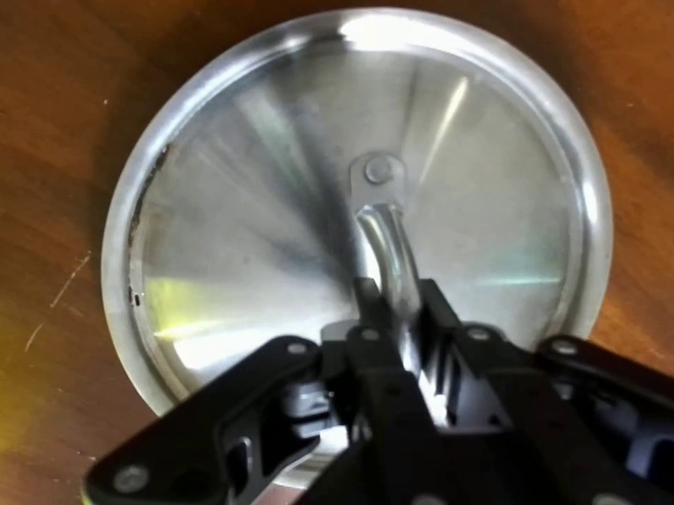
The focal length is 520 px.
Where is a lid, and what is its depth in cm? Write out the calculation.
Position in the image: (357, 85)
Opposite edges: (104, 237), (596, 150)
Size in the image = sqrt((596 - 104)^2 + (237 - 150)^2) = 500 px
Physical size: about 17.1 cm
Depth = focal length * physical size / size in the image = 520 * 17.1 / 500 = 17.8 cm
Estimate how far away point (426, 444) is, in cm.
8.3
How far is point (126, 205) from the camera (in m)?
0.173
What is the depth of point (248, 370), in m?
0.112
